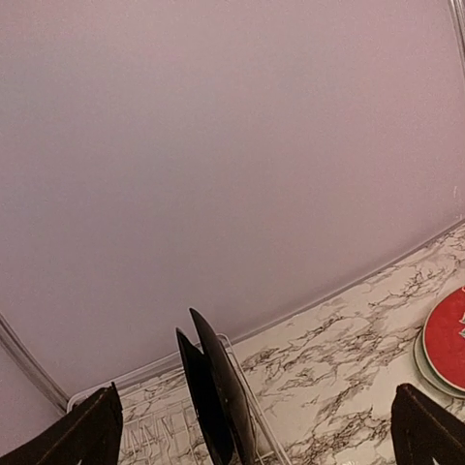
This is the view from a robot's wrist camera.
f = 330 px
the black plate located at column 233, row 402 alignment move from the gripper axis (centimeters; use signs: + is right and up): (-2.0, -19.3)
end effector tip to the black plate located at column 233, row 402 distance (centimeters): 24.3
